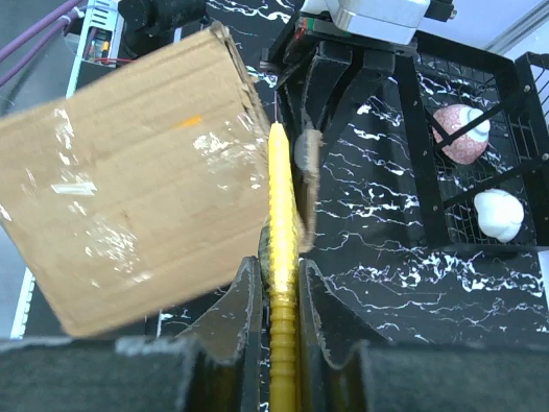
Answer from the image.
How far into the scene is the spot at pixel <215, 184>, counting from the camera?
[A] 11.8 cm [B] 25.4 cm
B
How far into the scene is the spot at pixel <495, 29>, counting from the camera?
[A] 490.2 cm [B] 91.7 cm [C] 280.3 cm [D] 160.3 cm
B
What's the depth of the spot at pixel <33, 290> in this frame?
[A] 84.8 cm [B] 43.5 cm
B
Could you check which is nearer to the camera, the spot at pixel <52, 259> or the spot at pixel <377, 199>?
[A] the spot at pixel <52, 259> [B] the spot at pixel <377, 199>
A
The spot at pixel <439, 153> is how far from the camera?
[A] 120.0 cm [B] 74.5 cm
B
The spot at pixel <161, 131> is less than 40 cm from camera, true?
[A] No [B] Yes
B
